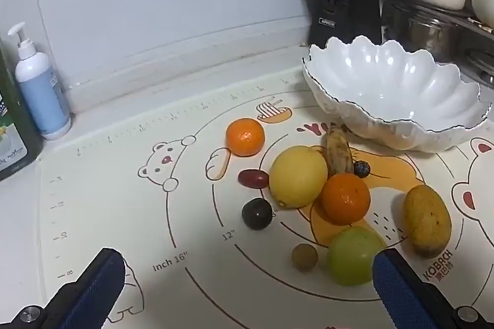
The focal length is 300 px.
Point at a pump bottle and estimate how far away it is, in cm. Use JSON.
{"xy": [40, 87], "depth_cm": 34.2}
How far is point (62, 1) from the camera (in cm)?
34.6
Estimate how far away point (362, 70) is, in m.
0.47
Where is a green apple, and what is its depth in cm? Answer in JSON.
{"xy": [355, 255], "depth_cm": 21.2}
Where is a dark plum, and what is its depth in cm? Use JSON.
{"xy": [257, 213], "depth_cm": 26.9}
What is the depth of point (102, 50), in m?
0.43
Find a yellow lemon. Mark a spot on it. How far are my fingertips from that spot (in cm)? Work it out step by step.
Where the fingertips would meet: pixel (248, 243), depth ≈ 13.1 cm
Yellow lemon: pixel (297, 176), depth ≈ 26.6 cm
Forward = object depth - fingertip depth = 26.6 - 13.1 = 13.5 cm
Right of the fingertips ≈ 4.4 cm
Down from the fingertips ≈ -2.4 cm
Total distance = √(forward² + right² + down²) = √(13.5² + 4.4² + (-2.4)²) = 14.4 cm
